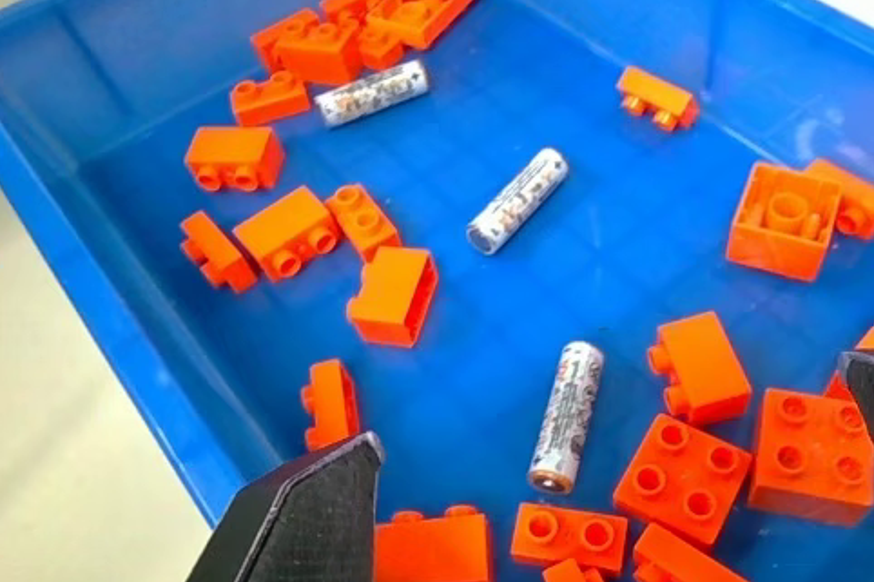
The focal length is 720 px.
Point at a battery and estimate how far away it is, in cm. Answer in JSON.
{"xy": [566, 416], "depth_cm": 20.7}
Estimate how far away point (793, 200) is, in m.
0.234
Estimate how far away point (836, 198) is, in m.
0.228
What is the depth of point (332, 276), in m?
0.248
